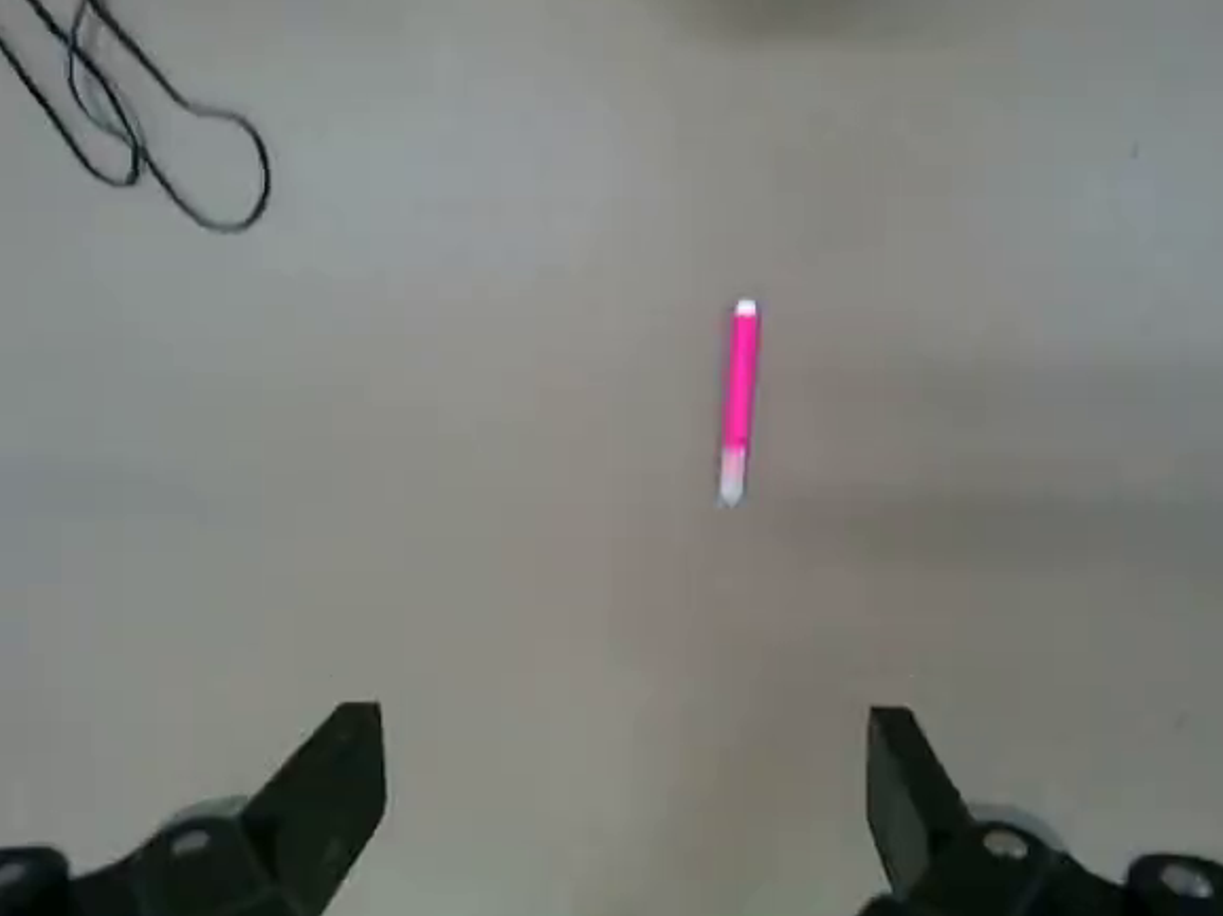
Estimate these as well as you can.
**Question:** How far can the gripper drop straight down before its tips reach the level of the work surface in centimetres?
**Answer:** The tips are 41.6 centimetres up.

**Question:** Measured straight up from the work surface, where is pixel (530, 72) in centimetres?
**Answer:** Its height is 0.0 centimetres.

